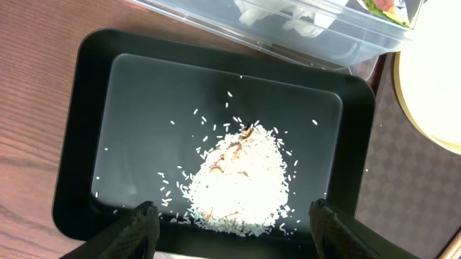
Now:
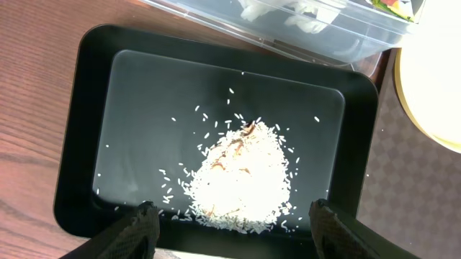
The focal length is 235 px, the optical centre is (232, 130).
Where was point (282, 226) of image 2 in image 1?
[281, 228]
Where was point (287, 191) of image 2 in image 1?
[285, 193]
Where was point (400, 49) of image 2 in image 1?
[398, 51]
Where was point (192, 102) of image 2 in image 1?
[191, 105]
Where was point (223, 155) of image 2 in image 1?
[222, 158]
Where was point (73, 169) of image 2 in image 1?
[71, 172]
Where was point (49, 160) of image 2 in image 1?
[48, 163]
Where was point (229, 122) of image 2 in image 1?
[227, 125]
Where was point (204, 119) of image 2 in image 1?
[203, 122]
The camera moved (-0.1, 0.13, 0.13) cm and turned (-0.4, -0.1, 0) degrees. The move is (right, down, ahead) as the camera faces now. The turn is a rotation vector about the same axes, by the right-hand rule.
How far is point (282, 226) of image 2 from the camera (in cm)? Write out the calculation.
Match in image 1: (281, 228)
Lens distortion: small
Corrected for the turn = (281, 228) rotated by (0.4, 0.1, 0) degrees = (281, 226)
Parallax in x = 281 - 282 = -1 px, too small to triangulate
Estimated depth ≈ 25.2 cm
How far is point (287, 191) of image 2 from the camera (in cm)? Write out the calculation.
Match in image 1: (285, 193)
Lens distortion: small
Corrected for the turn = (285, 193) rotated by (0.4, 0.1, 0) degrees = (285, 191)
Parallax in x = 285 - 287 = -2 px, too small to triangulate
Estimated depth ≈ 25.1 cm
